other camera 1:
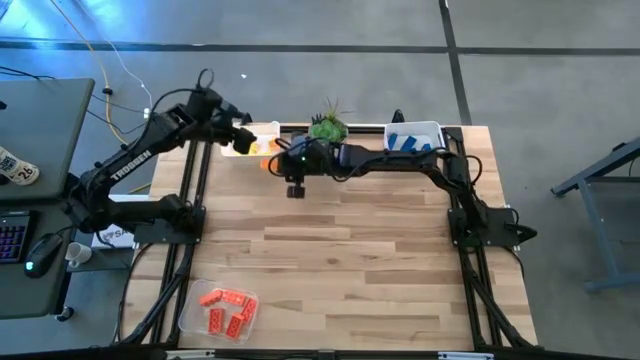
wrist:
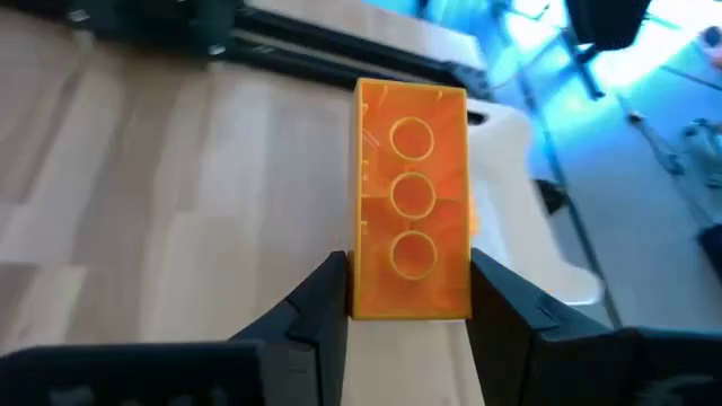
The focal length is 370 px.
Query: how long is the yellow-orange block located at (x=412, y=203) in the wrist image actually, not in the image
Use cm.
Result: roughly 6.3 cm
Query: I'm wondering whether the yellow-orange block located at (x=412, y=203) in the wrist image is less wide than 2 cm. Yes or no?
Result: no
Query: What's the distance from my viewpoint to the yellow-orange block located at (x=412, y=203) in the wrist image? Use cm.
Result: roughly 9.6 cm
